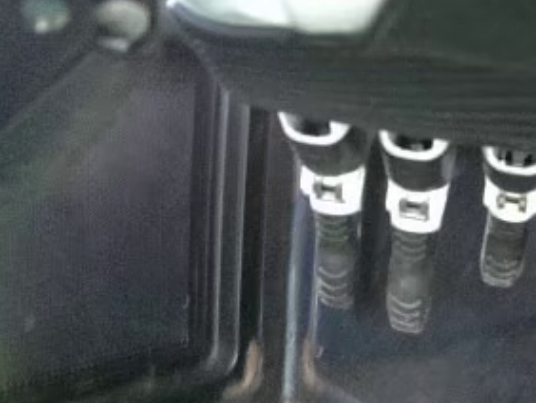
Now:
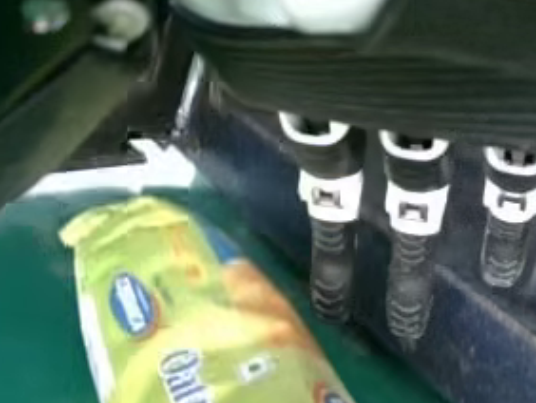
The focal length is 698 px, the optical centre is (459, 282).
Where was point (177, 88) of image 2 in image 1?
[277, 380]
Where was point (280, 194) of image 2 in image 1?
out of view
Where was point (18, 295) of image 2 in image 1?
out of view
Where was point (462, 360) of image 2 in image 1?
out of view
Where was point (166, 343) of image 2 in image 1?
out of view
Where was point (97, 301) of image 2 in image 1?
out of view
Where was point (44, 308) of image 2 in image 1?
out of view
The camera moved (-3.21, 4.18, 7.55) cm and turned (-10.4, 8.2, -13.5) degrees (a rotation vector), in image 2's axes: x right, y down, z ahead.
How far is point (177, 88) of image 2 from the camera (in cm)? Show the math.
Same point in image 1: (277, 380)
Lens distortion: too large to triangulate
Depth by eye ~ 28.3 cm
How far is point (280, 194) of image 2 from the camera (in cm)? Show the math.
Same point in image 1: out of view, so can't triangulate
Depth by eye ~ 27.3 cm
